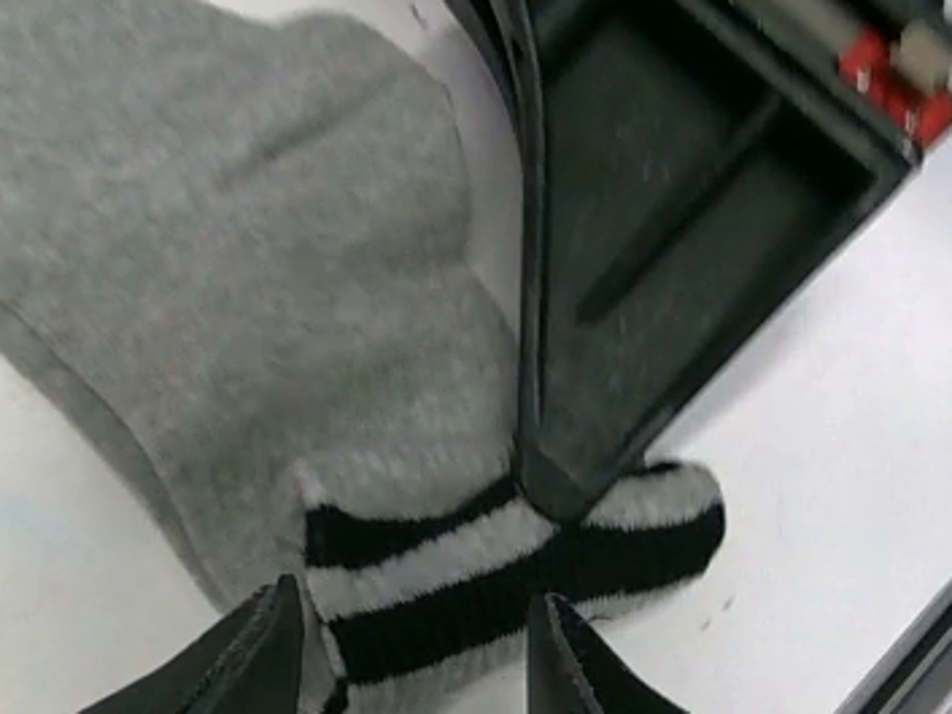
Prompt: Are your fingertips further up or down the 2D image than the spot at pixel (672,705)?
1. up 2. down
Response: 1.

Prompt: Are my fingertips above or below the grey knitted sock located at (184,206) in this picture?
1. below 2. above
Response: 1.

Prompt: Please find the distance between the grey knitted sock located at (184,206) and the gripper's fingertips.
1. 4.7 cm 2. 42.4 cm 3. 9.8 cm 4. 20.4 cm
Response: 3.

